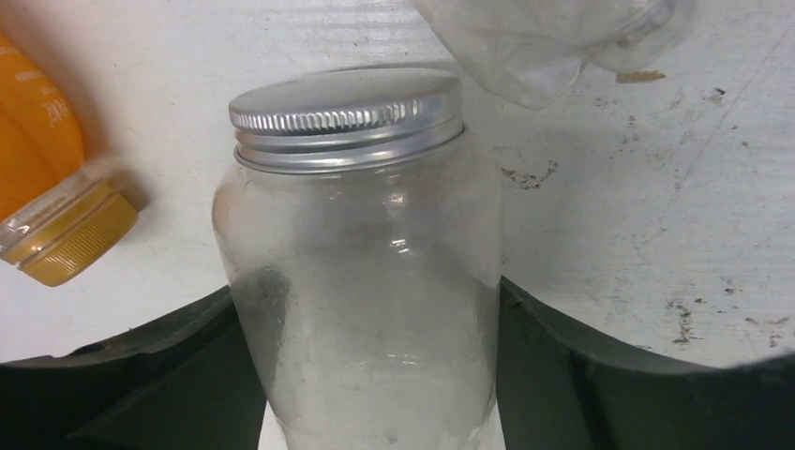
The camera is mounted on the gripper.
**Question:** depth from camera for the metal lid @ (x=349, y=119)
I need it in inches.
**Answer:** It's about 4.1 inches away.

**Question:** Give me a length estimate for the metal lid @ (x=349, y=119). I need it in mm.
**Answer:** About 65 millimetres, I think.

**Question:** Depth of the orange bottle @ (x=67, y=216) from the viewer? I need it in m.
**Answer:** Depth: 0.134 metres.

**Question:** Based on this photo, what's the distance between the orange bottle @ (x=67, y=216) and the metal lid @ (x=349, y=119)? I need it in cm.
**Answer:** Roughly 10.4 centimetres in a straight line.

